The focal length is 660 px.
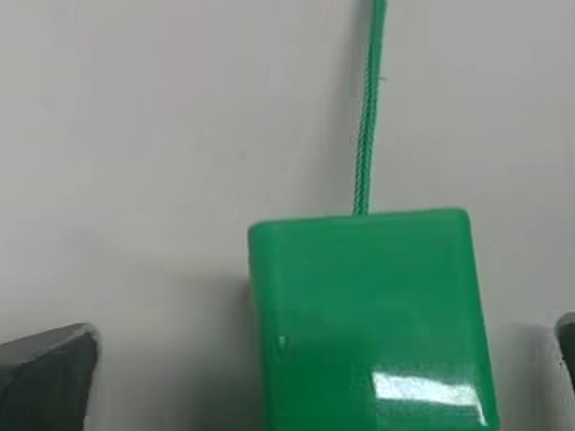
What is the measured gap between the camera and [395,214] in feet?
0.27

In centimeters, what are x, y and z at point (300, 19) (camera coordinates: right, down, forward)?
(0.2, -3.4, 11.7)

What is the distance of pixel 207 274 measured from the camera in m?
0.10

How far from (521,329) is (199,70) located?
6.9cm

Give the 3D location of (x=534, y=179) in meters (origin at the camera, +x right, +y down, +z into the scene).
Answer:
(0.042, -0.006, 0.112)

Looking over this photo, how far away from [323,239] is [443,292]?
1.6cm

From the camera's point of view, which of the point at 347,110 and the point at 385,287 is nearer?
the point at 385,287

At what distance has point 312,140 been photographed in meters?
0.11

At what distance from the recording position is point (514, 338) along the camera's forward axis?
103mm

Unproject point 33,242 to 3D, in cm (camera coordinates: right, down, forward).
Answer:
(-4.1, 0.4, 10.5)

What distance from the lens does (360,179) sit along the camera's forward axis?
10.9 cm

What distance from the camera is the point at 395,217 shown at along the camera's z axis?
0.08 meters

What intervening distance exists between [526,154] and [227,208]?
0.05 metres

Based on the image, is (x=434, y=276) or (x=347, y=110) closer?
(x=434, y=276)

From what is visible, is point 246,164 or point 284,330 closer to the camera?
point 284,330

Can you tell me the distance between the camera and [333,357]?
7.6 centimetres

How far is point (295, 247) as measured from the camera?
8.0cm

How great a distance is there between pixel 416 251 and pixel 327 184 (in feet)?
0.10

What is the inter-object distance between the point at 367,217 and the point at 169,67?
0.05 m

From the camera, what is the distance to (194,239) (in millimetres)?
106

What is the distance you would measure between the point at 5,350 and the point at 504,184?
3.21 inches
